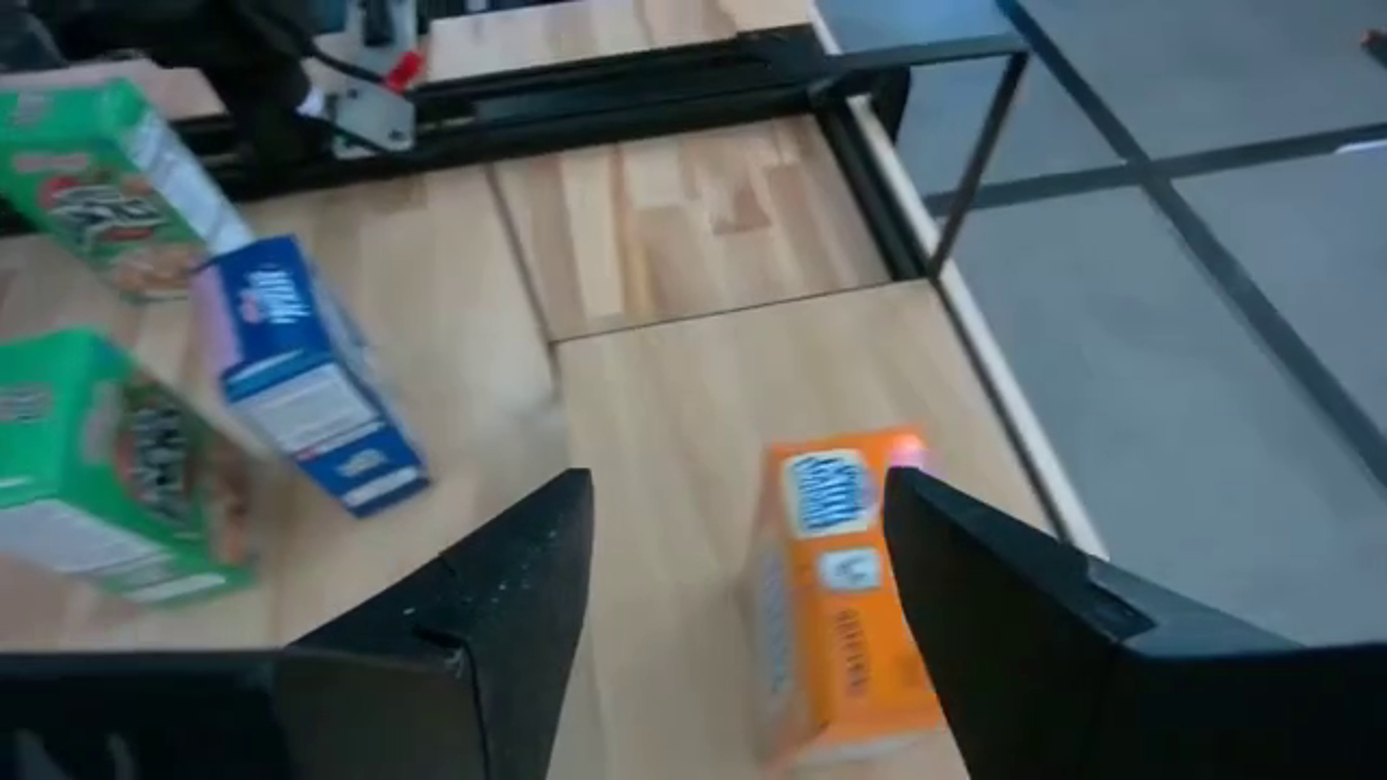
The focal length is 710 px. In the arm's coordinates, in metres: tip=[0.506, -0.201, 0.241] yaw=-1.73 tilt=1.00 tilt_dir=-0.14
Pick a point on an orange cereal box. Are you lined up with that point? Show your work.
Orange cereal box: pixel (841, 586)
Where the gripper would land, going straight down: (734, 740)
Error right in the image ≈ 0.022 m
Error up in the image ≈ 0.010 m
Image right, in the arm's axes = (cos(yaw), sin(yaw)) = (cos(-1.73), sin(-1.73)) = (-0.159, -0.987)
Image up, in the arm's axes = (-sin(yaw), cos(yaw)) = (0.987, -0.159)
Move = error right × image right + error up × image up = 0.022 × (-0.159, -0.987) + 0.010 × (0.987, -0.159) = (0.006, -0.023) m
Goal = tip + move = (0.506, -0.201) + (0.006, -0.023) = (0.512, -0.224) m
Distance to move = √(0.006² + (-0.023)²) = 0.024 m
Lined up (within 0.02 m)? 0.024 ≥ 0.02, so no
